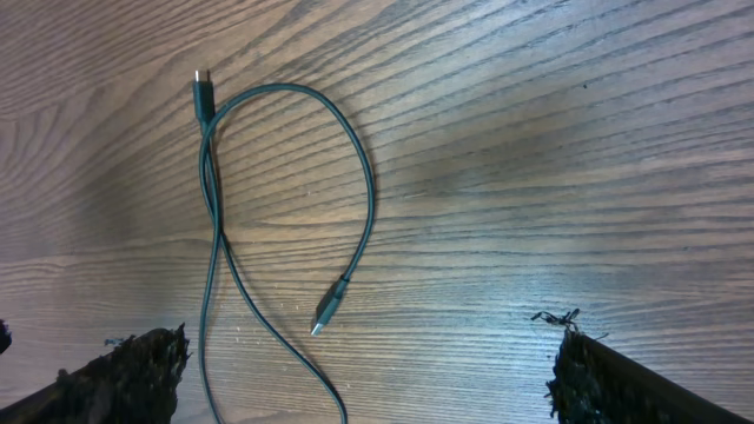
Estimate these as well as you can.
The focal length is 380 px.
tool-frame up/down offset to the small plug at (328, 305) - down: 9 cm
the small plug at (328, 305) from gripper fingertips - 16 cm
